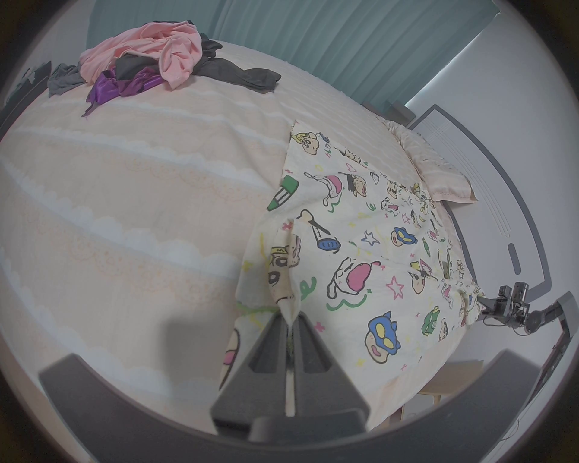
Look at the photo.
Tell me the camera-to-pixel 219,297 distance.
It's 84mm away.
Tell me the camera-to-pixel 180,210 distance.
It's 94mm away.
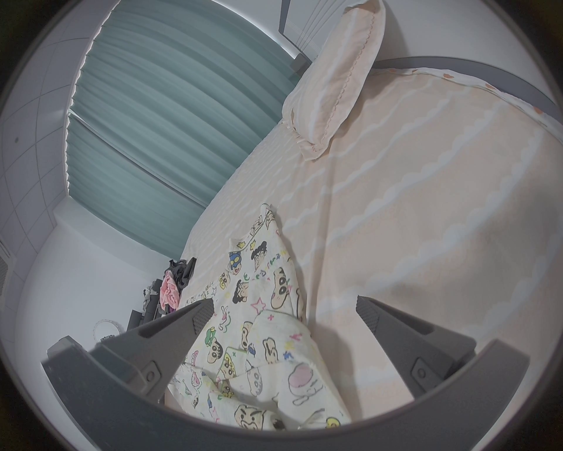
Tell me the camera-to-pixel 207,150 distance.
It's 1303mm away.
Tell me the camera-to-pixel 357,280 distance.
It's 138mm away.
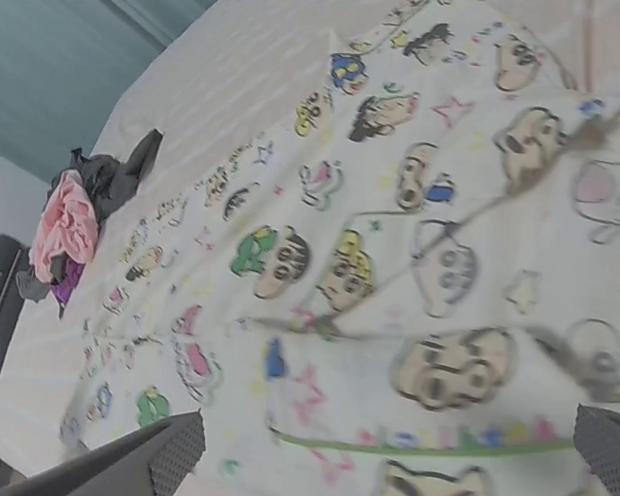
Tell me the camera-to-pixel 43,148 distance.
It's 2169mm away.
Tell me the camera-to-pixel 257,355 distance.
It's 250mm away.
